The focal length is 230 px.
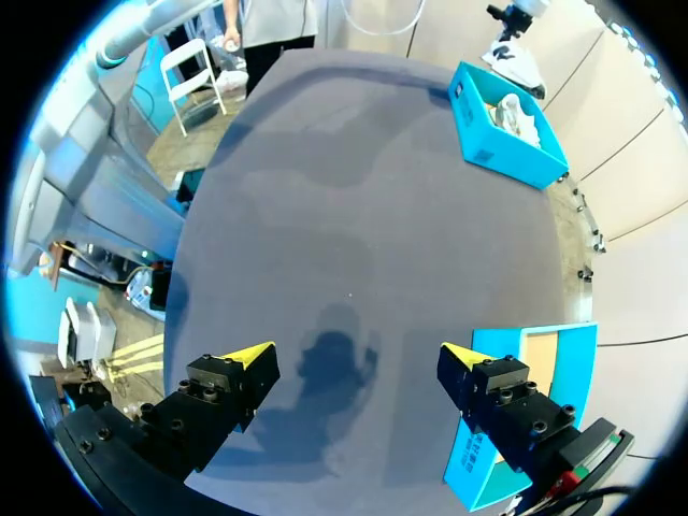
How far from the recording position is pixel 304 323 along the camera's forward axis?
37.8 cm

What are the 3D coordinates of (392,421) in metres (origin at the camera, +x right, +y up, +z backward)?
(0.063, -0.292, -0.344)

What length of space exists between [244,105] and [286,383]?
0.743 meters

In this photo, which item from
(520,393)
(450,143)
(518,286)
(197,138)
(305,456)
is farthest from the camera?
(197,138)

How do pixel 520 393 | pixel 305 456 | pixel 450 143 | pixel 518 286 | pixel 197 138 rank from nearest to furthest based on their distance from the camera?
pixel 520 393 < pixel 305 456 < pixel 518 286 < pixel 450 143 < pixel 197 138

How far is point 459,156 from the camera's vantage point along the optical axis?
49.4cm

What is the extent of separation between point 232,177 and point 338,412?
53.6cm

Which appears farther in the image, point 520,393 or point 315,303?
point 315,303

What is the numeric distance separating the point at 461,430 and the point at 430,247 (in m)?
0.384

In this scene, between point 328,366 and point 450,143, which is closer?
point 328,366

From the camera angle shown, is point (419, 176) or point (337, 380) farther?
point (419, 176)

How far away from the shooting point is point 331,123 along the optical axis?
0.489m

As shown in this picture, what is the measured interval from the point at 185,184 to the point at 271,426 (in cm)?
114.8

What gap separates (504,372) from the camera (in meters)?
0.068

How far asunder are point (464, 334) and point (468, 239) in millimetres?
197

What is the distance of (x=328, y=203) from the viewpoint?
1.422 feet

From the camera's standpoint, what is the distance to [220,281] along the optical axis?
1.250 ft

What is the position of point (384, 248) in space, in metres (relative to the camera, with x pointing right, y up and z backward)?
(0.047, 0.029, -0.420)

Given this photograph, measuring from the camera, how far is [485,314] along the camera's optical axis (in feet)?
1.323

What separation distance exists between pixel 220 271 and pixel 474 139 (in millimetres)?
635

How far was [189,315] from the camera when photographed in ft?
1.174

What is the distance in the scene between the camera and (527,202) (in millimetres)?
482

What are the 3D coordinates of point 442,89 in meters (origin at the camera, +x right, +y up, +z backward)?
(0.289, 0.608, -0.575)
